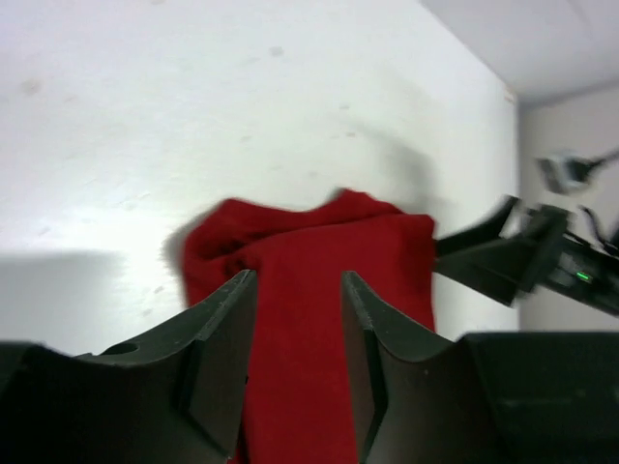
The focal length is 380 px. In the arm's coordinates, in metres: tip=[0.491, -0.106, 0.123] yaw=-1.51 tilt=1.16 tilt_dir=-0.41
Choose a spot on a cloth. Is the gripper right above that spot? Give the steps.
Cloth: pixel (297, 410)
Going straight down, the gripper lands at: (160, 271)
Gap right in the image: about 0.102 m
Gap up in the image: about -0.108 m
Image right, in the arm's axes = (cos(yaw), sin(yaw)) = (cos(-1.51), sin(-1.51)) = (0.061, -0.998)
Image up, in the arm's axes = (-sin(yaw), cos(yaw)) = (0.998, 0.061)
Move = gap right * image right + gap up * image up = 0.102 * (0.061, -0.998) + (-0.108) * (0.998, 0.061) = (-0.102, -0.108) m
Goal = tip + move = (0.491, -0.106) + (-0.102, -0.108) = (0.389, -0.214) m
Length of the move = sqrt((-0.102)^2 + (-0.108)^2) = 0.149 m
Lined up (within 0.02 m)? 0.149 >= 0.02, so no
